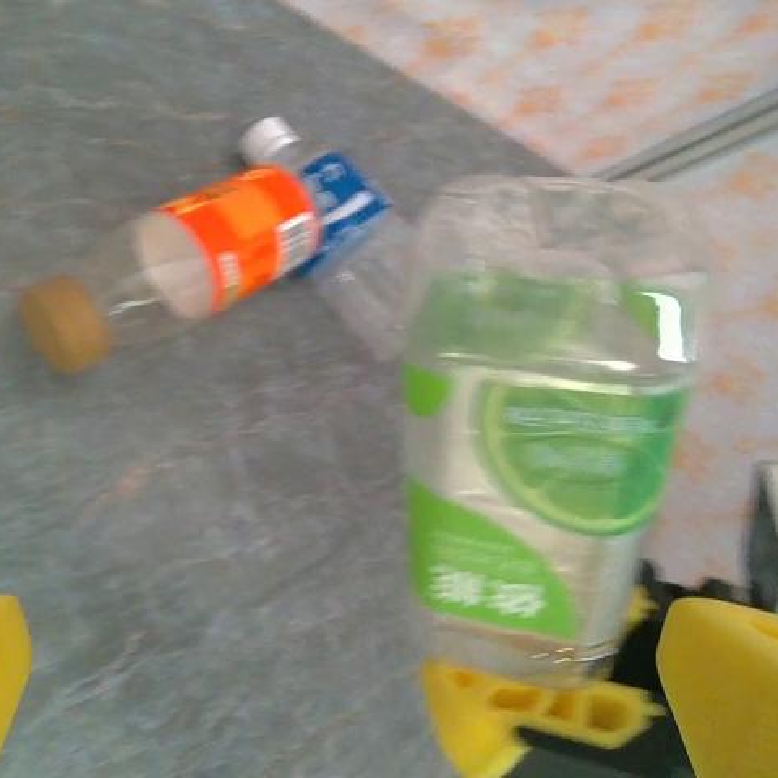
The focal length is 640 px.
1. If the camera fired its flash, would the orange-labelled bottle seen at (214, 250) catch more of that light than the green-labelled bottle seen at (551, 472)?
no
2. If this photo were flipped top-to-bottom, would the green-labelled bottle seen at (551, 472) appear to the right or left of the orange-labelled bottle seen at (214, 250)?
right
3. Suppose the wrist-camera picture is spun 180 degrees. Of the green-labelled bottle seen at (551, 472) or the blue-labelled bottle seen at (339, 195), which ends up closer to the image's bottom?
the blue-labelled bottle
4. Should a planner that only sees the right half of the picture be able to grasp the green-labelled bottle seen at (551, 472)?
yes
5. If the gripper always grabs whichever remaining object is closest to the camera, would it grab the blue-labelled bottle seen at (339, 195) later than the green-labelled bottle seen at (551, 472)?
yes
6. Should a gripper that must stay clear of the orange-labelled bottle seen at (214, 250) avoid moving right from the blue-labelled bottle seen at (339, 195), as seen by the camera?
no
